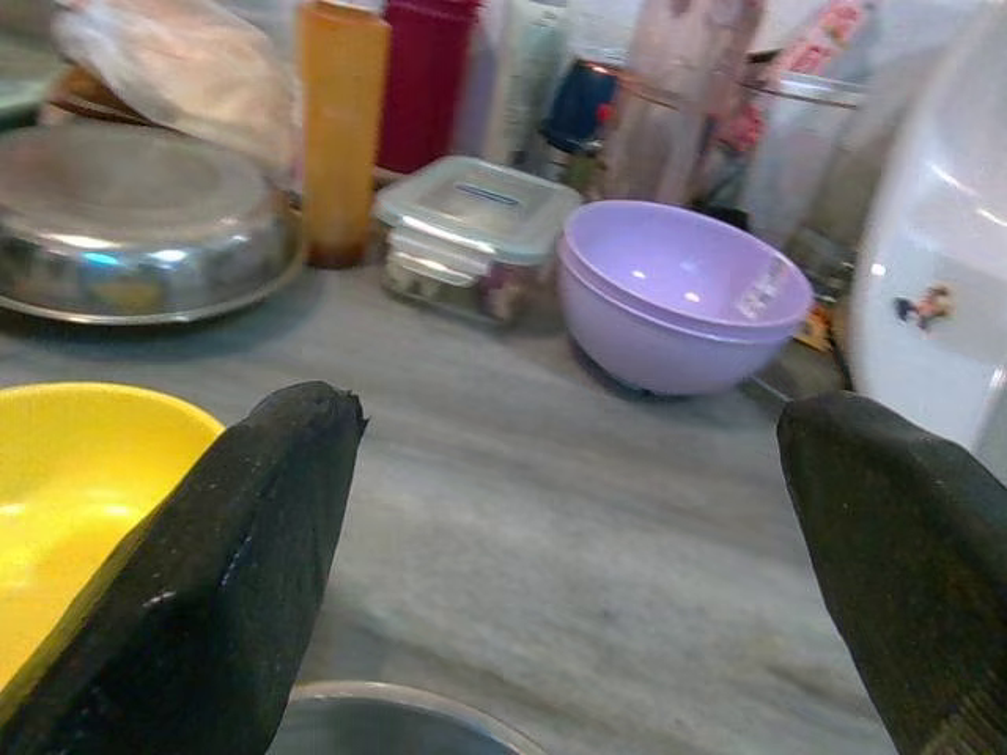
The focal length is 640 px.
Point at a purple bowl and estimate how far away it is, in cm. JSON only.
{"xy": [682, 294], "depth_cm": 41.2}
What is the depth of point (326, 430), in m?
0.08
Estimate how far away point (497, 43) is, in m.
0.59
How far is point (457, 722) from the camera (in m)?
0.17
